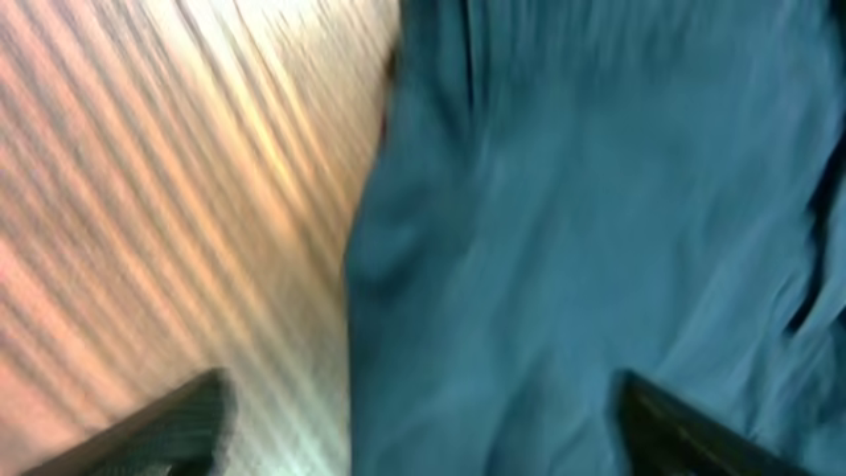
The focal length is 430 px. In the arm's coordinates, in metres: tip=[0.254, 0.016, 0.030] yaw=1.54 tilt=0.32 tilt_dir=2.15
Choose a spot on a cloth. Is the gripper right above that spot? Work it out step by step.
Cloth: pixel (579, 246)
Going straight down, the gripper lands at: (381, 305)
Offset right in the picture ≈ 0.075 m
Offset up in the picture ≈ 0.013 m
Picture right, in the arm's axes = (cos(yaw), sin(yaw)) = (cos(1.54), sin(1.54)) = (0.031, 1.000)
Picture up, in the arm's axes = (-sin(yaw), cos(yaw)) = (-1.000, 0.031)
Move = offset right * picture right + offset up * picture up = 0.075 * (0.031, 1.000) + 0.013 * (-1.000, 0.031) = (-0.011, 0.075) m
New position = tip + move = (0.254, 0.016) + (-0.011, 0.075) = (0.243, 0.091) m
Distance to move = sqrt((-0.011)^2 + 0.075^2) = 0.076 m
Lined up (within 0.02 m)? 0.076 >= 0.02, so no
